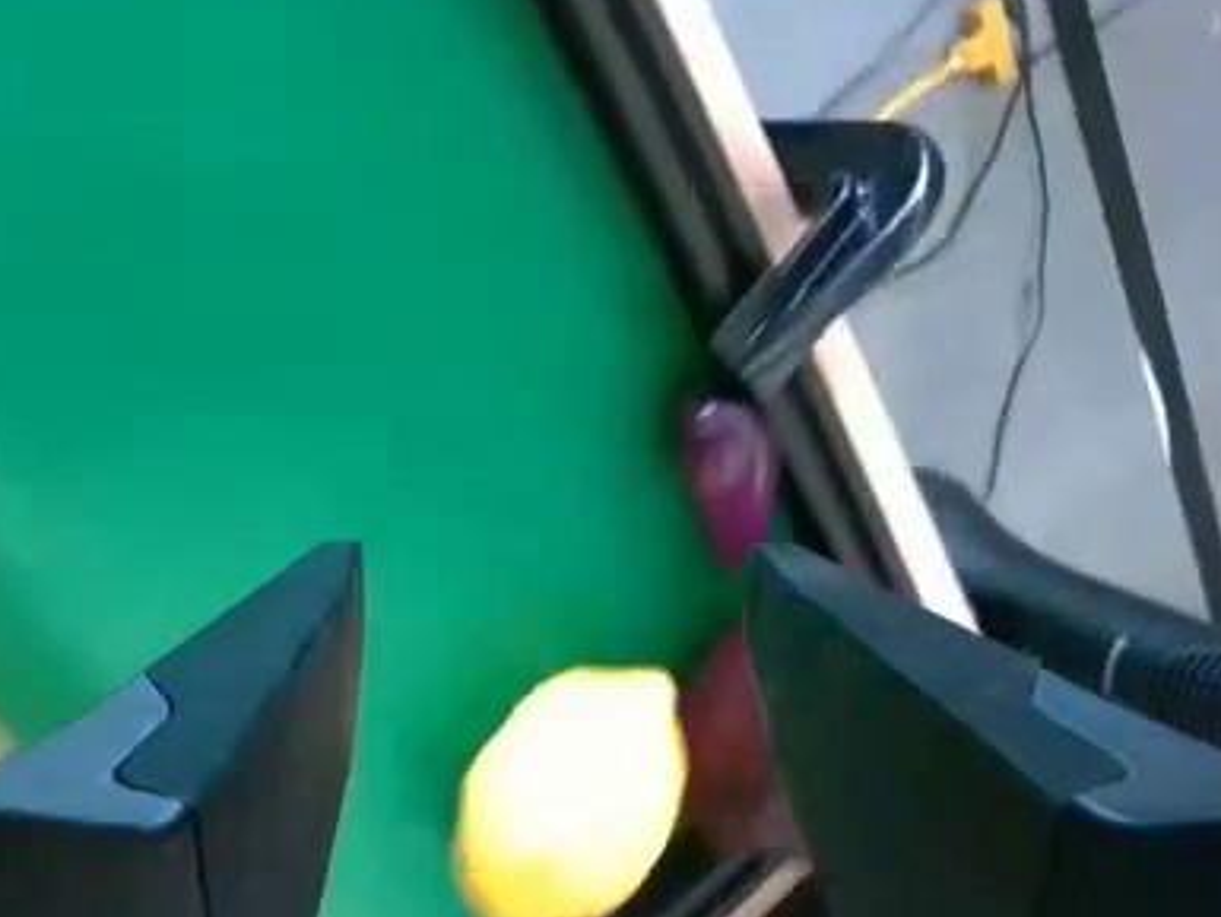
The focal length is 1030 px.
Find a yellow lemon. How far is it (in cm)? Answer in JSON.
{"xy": [575, 775], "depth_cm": 25.6}
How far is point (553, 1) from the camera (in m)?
0.240
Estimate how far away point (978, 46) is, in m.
1.423
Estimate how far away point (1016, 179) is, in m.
1.503
